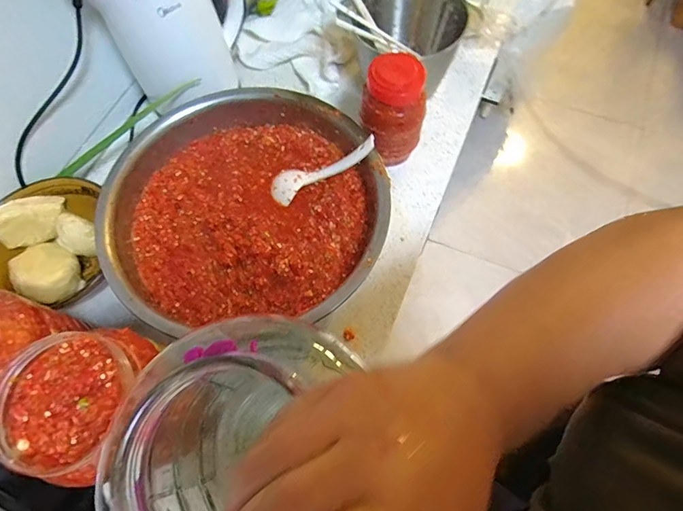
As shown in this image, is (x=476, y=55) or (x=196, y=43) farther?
(x=476, y=55)

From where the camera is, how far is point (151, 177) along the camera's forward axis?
0.603 m

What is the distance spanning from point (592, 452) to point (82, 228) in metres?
0.609

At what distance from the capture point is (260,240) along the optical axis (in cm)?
55.8

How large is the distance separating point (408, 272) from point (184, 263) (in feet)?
1.043

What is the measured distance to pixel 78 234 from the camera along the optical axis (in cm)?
55.7

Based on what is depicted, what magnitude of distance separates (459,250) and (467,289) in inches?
5.54

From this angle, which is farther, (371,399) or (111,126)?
(111,126)

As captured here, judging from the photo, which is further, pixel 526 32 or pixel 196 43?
pixel 526 32

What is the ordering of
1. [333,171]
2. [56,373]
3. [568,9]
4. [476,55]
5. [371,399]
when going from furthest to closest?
[568,9], [476,55], [333,171], [56,373], [371,399]

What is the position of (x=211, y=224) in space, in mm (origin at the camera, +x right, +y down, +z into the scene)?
(-182, -43, 573)

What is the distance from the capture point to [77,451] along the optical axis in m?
0.344

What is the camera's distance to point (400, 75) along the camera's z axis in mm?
542

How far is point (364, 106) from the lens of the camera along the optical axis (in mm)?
585

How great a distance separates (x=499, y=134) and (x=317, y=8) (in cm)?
113.4

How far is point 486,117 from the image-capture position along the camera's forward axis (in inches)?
64.41

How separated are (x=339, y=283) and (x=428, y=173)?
0.872 feet

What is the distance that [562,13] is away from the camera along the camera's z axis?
1.233 m

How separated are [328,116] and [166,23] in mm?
250

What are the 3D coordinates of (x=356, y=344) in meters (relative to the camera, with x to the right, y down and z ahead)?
(0.021, 0.124, 0.570)

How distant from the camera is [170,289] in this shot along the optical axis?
1.756 feet

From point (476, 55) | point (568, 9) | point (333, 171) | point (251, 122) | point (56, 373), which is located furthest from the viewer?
point (568, 9)

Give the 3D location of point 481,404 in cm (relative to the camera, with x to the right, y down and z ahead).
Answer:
(6.9, 7.4, 20.3)
